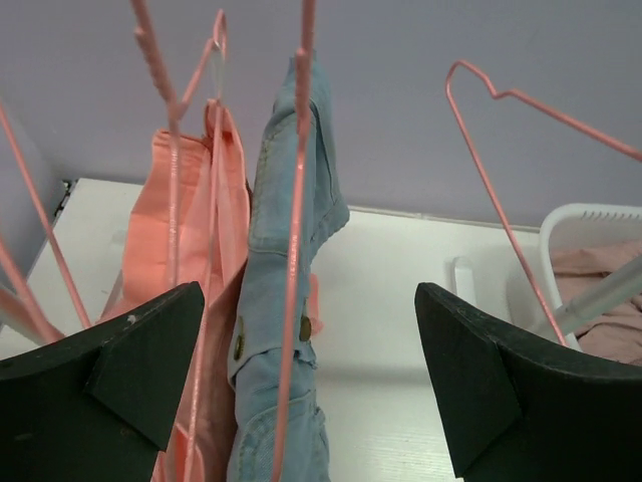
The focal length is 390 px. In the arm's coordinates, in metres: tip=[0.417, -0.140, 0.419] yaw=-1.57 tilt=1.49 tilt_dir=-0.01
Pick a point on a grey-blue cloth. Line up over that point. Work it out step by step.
Grey-blue cloth: pixel (255, 350)
Spot straight below the gripper: (293, 369)
Error right in the image ≈ -0.023 m
Error up in the image ≈ 0.010 m
Image right, in the arm's axes = (cos(yaw), sin(yaw)) = (cos(-1.57), sin(-1.57)) = (0.001, -1.000)
Image up, in the arm's axes = (-sin(yaw), cos(yaw)) = (1.000, 0.001)
Move = error right · image right + error up · image up = -0.023 · (0.001, -1.000) + 0.010 · (1.000, 0.001) = (0.010, 0.023) m
New position = tip + move = (0.417, -0.140) + (0.010, 0.023) = (0.427, -0.117) m
Distance to move = √(0.010² + 0.023²) = 0.025 m
Lined up already (within 0.02 m)? 0.025 ≥ 0.02, so no
